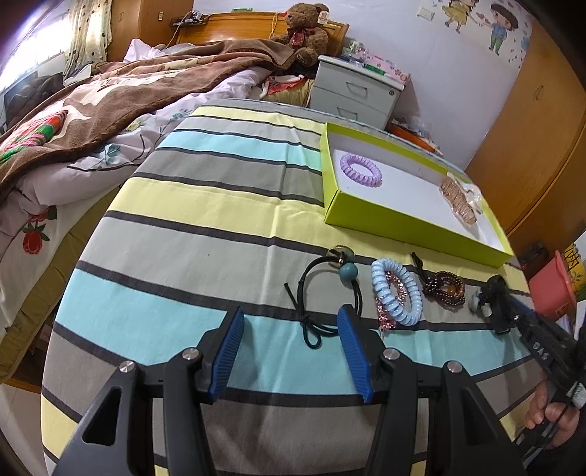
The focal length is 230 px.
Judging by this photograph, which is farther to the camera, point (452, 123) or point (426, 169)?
point (452, 123)

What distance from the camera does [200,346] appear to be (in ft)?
0.27

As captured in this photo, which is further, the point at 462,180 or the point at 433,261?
the point at 462,180

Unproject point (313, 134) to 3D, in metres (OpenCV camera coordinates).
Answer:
(0.034, -0.165, 0.284)

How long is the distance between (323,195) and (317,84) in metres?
0.97

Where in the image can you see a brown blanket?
[91, 102]

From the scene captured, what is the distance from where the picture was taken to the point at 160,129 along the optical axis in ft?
1.23

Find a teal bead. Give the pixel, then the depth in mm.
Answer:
(348, 271), 151 mm

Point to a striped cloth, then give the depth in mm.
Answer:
[205,234], 155 mm

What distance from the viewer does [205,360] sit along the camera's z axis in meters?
0.07

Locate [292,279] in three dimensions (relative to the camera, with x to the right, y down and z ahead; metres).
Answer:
(0.002, 0.018, 0.148)

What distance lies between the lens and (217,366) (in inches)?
2.83

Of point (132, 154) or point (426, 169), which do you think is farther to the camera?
point (132, 154)

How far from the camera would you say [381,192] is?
229 mm

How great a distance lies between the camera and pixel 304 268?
0.509ft

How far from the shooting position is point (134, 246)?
136 mm

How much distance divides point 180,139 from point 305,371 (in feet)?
0.88

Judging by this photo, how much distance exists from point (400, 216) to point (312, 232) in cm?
7.4

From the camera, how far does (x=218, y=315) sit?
12.4cm

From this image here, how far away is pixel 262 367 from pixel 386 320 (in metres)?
0.09
